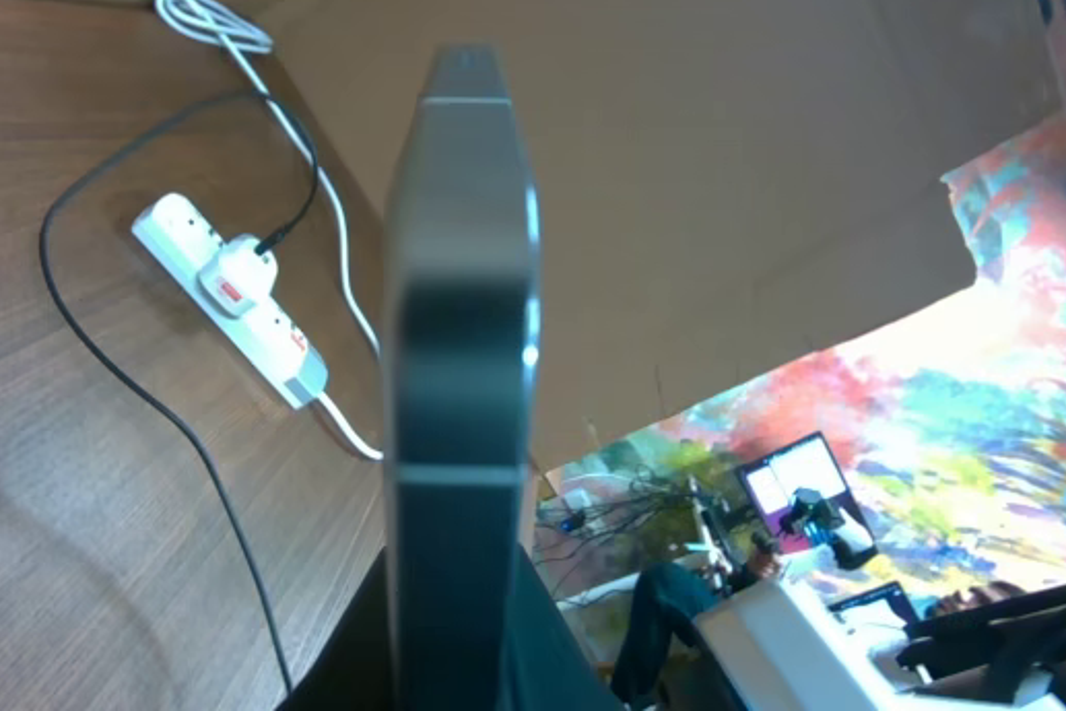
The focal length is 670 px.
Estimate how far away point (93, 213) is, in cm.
48.0
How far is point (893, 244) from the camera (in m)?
0.848
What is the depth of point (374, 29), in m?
0.838
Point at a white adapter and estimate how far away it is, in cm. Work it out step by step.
Position in the image: (217, 268)
Endpoints: (161, 201), (327, 379)
Size in pixels = sqrt((327 - 161)^2 + (379 - 201)^2) = 243 px
True size: about 20.0 cm
Depth = focal length * true size / size in pixels = 670 * 20.0 / 243 = 55.1 cm
